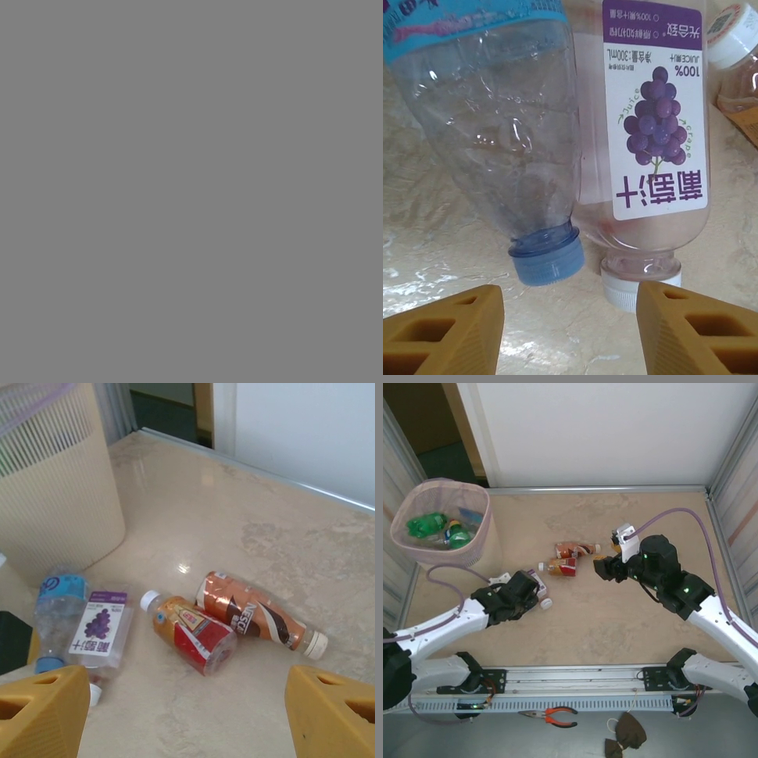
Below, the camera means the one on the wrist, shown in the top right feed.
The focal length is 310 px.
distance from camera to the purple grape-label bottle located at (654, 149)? about 13.7cm
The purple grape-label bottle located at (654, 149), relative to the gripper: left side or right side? right
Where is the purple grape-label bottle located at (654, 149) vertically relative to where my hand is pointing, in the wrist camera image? 2.6cm up
